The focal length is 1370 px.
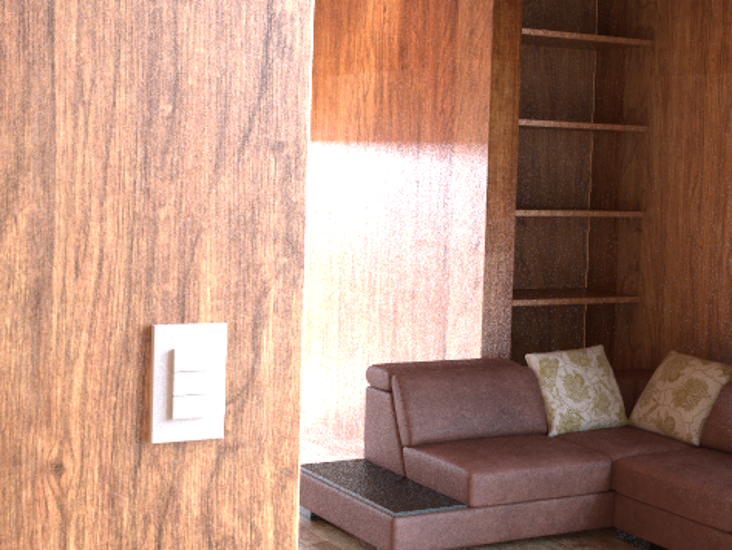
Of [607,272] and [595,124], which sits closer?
[595,124]

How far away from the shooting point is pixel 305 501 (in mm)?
5165

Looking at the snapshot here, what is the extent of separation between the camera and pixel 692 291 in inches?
226

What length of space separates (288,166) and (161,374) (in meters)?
0.26

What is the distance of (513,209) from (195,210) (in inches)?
168

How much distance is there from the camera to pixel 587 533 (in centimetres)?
504

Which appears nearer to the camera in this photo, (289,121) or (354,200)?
(289,121)

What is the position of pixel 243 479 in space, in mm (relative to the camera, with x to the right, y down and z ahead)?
(-134, 225, 1531)

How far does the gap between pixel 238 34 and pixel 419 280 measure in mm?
4660

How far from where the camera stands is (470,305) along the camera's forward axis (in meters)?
5.74

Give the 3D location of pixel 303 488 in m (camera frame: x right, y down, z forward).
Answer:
(-0.23, 0.80, 5.18)

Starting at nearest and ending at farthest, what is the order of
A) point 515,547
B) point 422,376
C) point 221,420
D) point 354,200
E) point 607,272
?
point 221,420 < point 515,547 < point 422,376 < point 607,272 < point 354,200

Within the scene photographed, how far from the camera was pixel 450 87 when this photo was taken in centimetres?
586

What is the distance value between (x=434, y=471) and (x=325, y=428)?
2.06 m

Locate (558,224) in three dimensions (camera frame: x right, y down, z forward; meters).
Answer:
(0.89, -0.23, 6.30)

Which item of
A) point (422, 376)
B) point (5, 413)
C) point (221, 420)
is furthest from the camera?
point (422, 376)

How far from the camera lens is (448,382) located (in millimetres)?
5202

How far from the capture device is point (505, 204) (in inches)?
223

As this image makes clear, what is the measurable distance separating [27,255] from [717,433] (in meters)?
4.07

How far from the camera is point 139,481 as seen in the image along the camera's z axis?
1476 mm

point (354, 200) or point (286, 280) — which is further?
point (354, 200)

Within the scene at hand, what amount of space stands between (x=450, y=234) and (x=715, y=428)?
145 cm

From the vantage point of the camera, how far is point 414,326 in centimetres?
616
